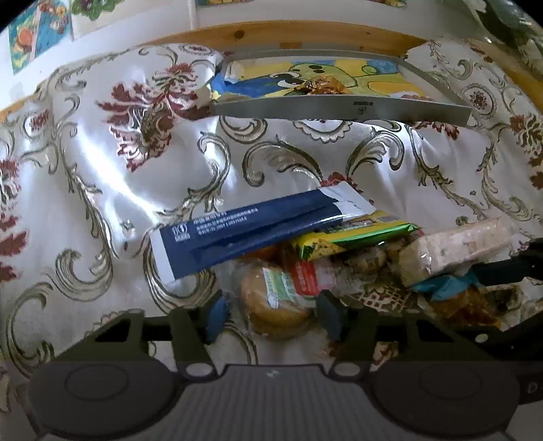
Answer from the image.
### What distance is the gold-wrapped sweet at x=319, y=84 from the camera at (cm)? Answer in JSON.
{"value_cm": 30.4}

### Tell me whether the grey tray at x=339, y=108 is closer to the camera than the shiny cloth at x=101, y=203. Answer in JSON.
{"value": false}

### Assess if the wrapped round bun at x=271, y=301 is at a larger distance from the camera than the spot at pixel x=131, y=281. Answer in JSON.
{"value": false}

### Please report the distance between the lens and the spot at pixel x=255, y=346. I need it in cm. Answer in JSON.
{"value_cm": 14.3}

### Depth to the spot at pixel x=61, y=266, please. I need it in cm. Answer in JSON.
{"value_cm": 15.2}

